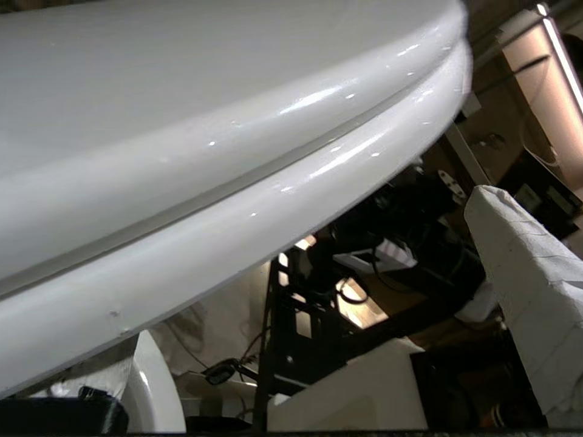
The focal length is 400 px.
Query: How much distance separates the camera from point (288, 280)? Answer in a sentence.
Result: Point (288, 280) sits about 26.1 in away.
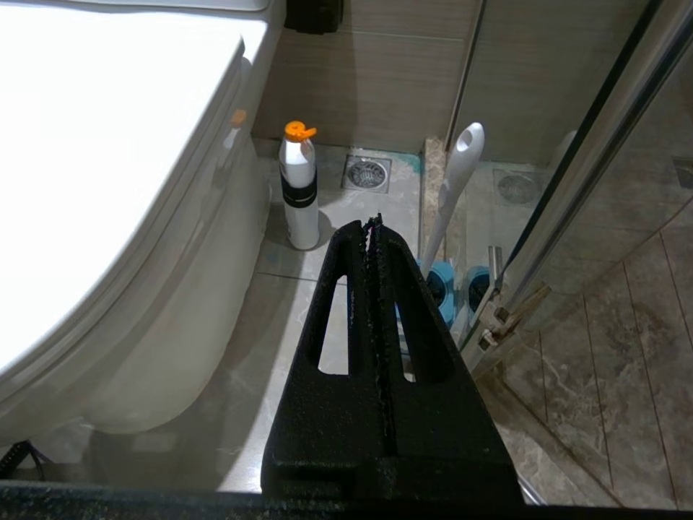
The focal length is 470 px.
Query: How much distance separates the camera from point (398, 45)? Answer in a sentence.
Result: Point (398, 45) sits about 31.9 in away.
